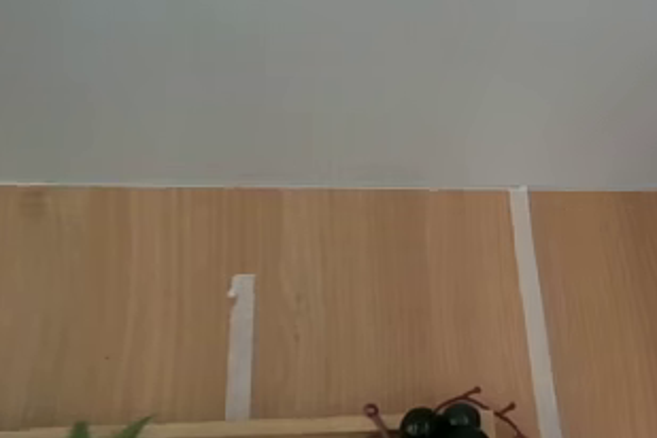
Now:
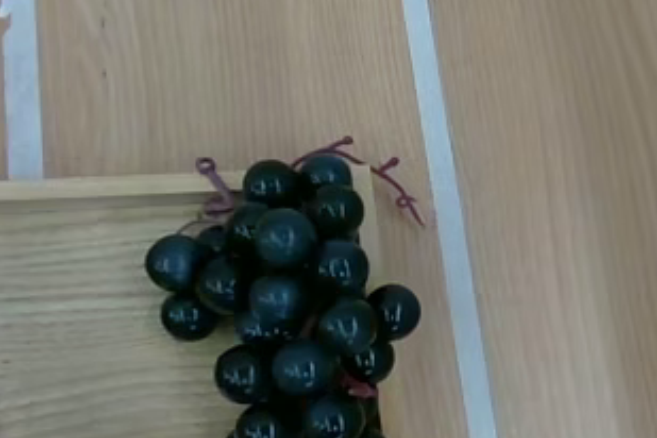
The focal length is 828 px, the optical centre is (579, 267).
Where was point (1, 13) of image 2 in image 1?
[230, 293]
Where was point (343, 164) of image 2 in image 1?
[474, 409]
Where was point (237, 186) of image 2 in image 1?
[394, 426]
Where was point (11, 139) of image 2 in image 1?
[230, 388]
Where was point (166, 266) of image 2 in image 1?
out of view
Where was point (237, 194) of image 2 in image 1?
[393, 433]
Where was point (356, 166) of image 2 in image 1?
[483, 411]
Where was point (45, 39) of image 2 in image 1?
[259, 312]
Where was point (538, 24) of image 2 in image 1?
[625, 292]
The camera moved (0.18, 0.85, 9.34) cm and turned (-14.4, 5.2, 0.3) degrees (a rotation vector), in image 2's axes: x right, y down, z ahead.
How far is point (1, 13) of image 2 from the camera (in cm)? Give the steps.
Match in image 1: (230, 293)
Lens distortion: too large to triangulate
Depth ≈ 33.3 cm
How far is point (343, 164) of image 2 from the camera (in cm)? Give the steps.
Match in image 1: (474, 409)
Lens distortion: small
Corrected for the turn = (474, 409) rotated by (14.4, -5.2, -0.3) degrees = (398, 201)
Shift in x = 398 - 343 = 55 px
Pixels from centre = 398 - 579 = -181 px
Depth = (focal length * move right - pixels from centre * move ahead) / shift = (828 * 0.18 - (-181) * 9.34) / 55 = (149.04 - (-1690.54)) / 55 = 1839.58 / 55 = 33.4 cm
